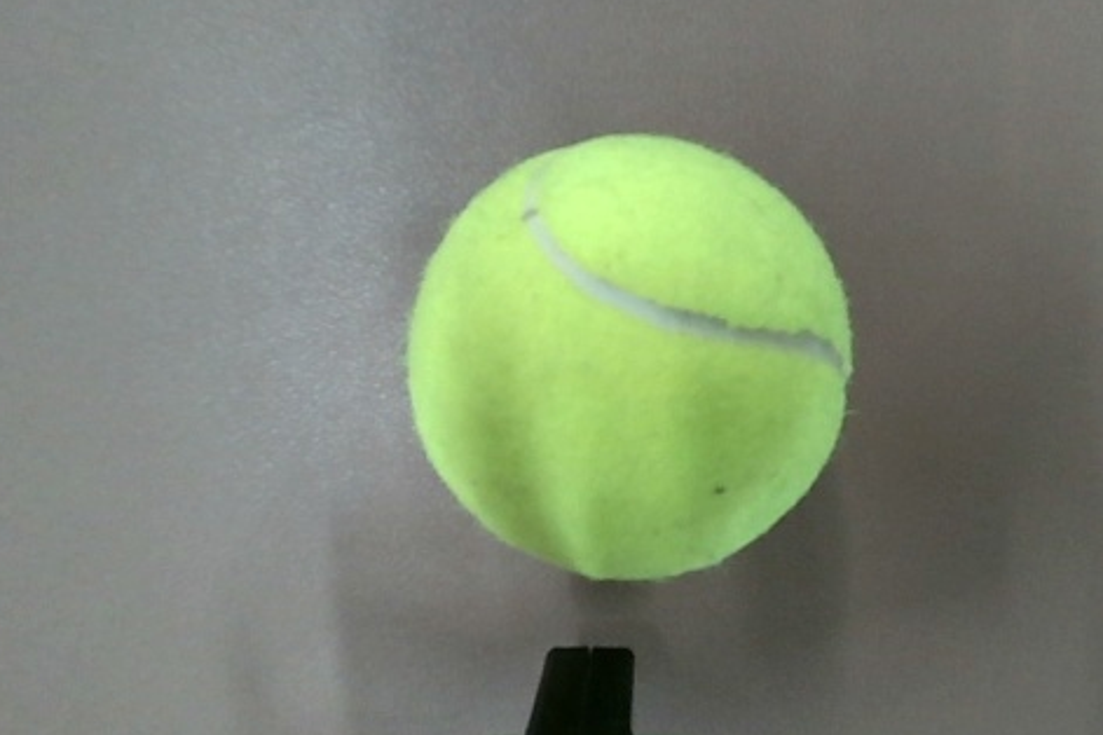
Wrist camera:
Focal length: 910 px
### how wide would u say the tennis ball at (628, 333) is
Around 6.4 centimetres

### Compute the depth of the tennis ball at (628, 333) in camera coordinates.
Around 12.0 centimetres

